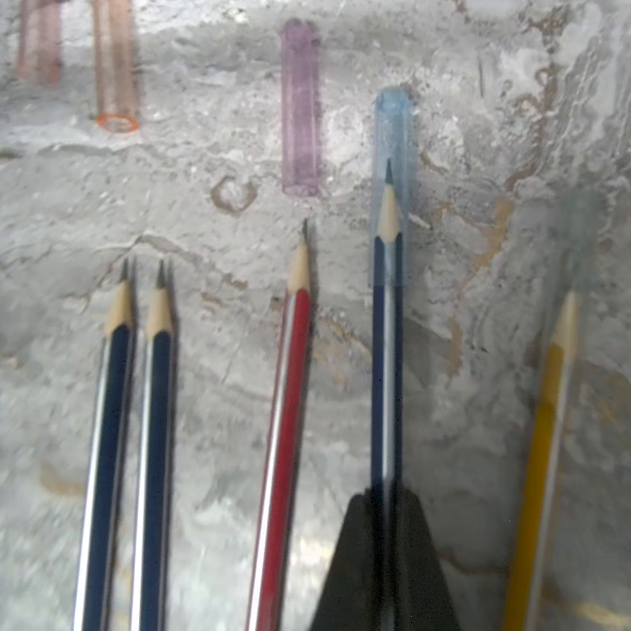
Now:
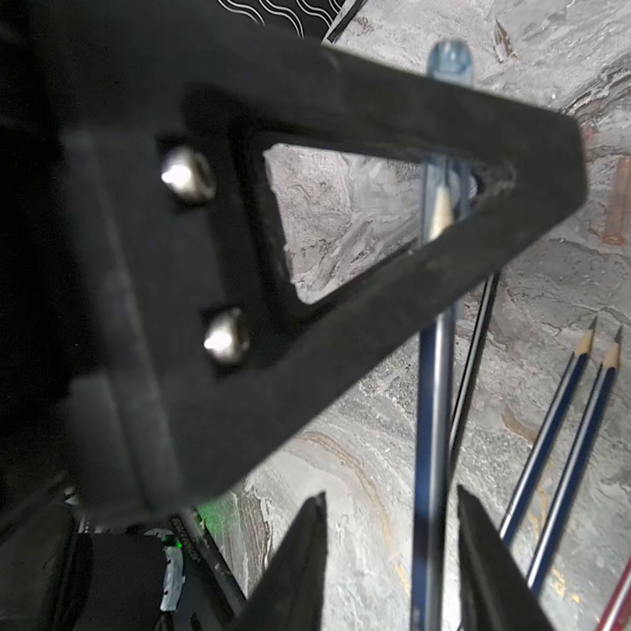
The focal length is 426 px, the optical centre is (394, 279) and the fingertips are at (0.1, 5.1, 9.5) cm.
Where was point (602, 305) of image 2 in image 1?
[135, 234]
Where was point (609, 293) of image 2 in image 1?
[140, 210]
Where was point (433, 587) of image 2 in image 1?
out of view
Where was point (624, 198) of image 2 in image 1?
[123, 50]
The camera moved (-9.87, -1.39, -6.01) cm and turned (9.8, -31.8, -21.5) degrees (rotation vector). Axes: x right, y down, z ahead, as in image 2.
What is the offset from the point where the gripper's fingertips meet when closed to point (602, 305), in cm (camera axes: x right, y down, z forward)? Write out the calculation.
In image 1: (135, 234)
Lens distortion: small
Corrected for the turn = (135, 234) rotated by (-9.8, 31.8, 21.5) degrees = (411, 271)
Parallax in x = 411 - 602 = -191 px
Pixels from centre = 411 - 394 = 17 px
Depth = (focal length * move right - pixels from centre * move ahead) / parallax = (426 * (-9.87) - 17 * (-6.01)) / (-191) = (-4204.62 - (-102.17)) / (-191) = -4102.45 / (-191) = 21.5 cm
Right of the camera = (x - centre x) * depth / focal length = (602 - 394) * 21.5 / 426 = 10.5 cm
Down from the camera = (y - centre y) * depth / focal length = (305 - 279) * 21.5 / 426 = 1.3 cm
Offset = (right, down, depth) - fingertips = (10.5, 1.3, 21.5) - (0.1, 5.1, 9.5) = (10.4, -3.8, 12.0) cm
If I closed now, would that point be between the fingertips? no
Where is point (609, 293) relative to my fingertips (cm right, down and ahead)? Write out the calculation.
In image 1: (140, 210)
Lens distortion: small
Corrected for the turn = (140, 210) rotated by (-9.8, 31.8, 21.5) degrees = (422, 253)
Parallax in x = 422 - 609 = -187 px
Pixels from centre = 422 - 394 = 28 px
Depth = (focal length * move right - pixels from centre * move ahead) / parallax = (426 * (-9.87) - 28 * (-6.01)) / (-187) = (-4204.62 - (-168.28)) / (-187) = -4036.34 / (-187) = 21.6 cm
Right of the camera = (x - centre x) * depth / focal length = (609 - 394) * 21.6 / 426 = 10.9 cm
Down from the camera = (y - centre y) * depth / focal length = (293 - 279) * 21.6 / 426 = 0.7 cm
Offset = (right, down, depth) - fingertips = (10.9, 0.7, 21.6) - (0.1, 5.1, 9.5) = (10.8, -4.4, 12.1) cm
If I closed now, would that point be between the fingertips? no
